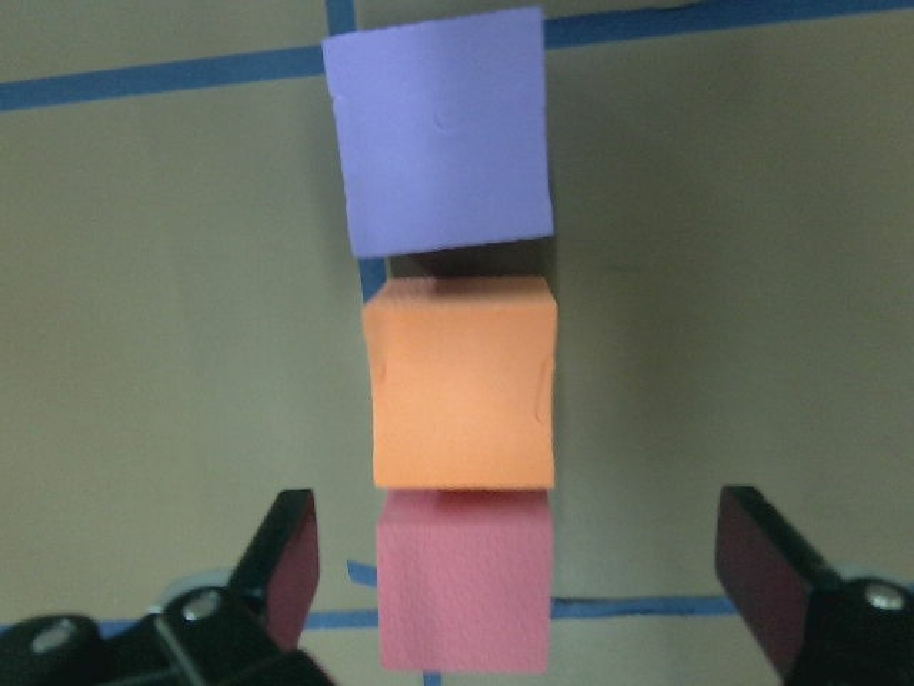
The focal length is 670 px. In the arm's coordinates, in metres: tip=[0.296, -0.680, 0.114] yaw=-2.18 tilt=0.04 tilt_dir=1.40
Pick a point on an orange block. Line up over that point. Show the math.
Orange block: at (461, 349)
Going straight down, the gripper lands at: (514, 429)
Gap right in the picture ≈ -0.016 m
Gap up in the picture ≈ 0.025 m
Picture right, in the arm's axes = (cos(yaw), sin(yaw)) = (cos(-2.18), sin(-2.18)) = (-0.572, -0.820)
Picture up, in the arm's axes = (-sin(yaw), cos(yaw)) = (0.820, -0.572)
Move = gap right × picture right + gap up × picture up = -0.016 × (-0.572, -0.820) + 0.025 × (0.820, -0.572) = (0.030, -0.001) m
Target = tip + move = (0.296, -0.680) + (0.030, -0.001) = (0.326, -0.681) m
Distance to move = √(0.030² + (-0.001)²) = 0.030 m
Lined up to begin with (within 0.02 m)? 0.030 ≥ 0.02, so no
